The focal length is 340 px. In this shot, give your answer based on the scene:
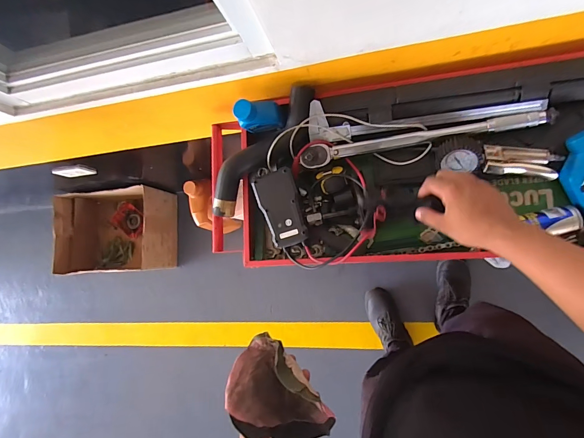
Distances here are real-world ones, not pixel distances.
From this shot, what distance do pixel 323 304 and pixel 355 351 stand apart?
0.26 meters

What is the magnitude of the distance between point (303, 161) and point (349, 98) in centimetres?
14.6

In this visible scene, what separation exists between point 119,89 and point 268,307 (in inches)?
43.73

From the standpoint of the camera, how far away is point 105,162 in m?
1.26

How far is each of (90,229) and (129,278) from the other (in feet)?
0.94

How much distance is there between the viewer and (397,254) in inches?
25.93

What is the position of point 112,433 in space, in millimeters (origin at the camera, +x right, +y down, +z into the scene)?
(-883, 1056, 1652)

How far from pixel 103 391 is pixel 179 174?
1115mm

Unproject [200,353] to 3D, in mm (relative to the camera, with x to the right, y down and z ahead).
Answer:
(-426, 629, 1573)

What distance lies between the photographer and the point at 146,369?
1586 mm

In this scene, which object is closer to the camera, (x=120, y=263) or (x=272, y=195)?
(x=272, y=195)

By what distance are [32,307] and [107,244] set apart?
0.58m

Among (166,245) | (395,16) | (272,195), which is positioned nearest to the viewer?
(395,16)

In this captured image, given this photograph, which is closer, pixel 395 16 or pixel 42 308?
pixel 395 16

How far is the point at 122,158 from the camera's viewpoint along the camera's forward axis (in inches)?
50.64

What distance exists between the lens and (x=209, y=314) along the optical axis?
1630 mm

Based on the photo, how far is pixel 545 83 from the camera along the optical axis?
0.57 m

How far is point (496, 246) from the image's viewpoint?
0.42 m

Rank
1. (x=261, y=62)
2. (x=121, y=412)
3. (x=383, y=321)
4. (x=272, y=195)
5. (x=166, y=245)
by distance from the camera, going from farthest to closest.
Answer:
(x=121, y=412)
(x=166, y=245)
(x=383, y=321)
(x=272, y=195)
(x=261, y=62)

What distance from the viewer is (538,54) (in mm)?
611

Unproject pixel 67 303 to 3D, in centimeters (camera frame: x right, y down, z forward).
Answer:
(-110.8, 41.5, 165.9)

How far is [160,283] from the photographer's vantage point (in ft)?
5.28
